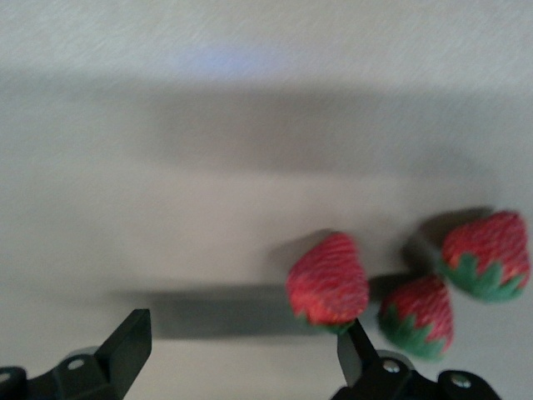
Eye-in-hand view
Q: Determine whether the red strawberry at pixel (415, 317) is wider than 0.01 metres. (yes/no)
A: yes
